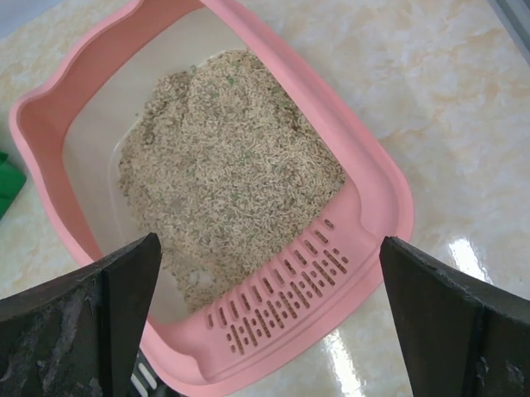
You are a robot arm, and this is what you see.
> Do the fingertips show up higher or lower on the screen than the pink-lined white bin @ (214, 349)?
higher
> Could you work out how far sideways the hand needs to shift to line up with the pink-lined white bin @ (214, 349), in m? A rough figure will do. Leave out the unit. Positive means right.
-0.05
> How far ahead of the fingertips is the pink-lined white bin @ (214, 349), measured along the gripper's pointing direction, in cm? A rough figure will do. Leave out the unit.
2
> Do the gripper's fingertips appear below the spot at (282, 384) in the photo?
no
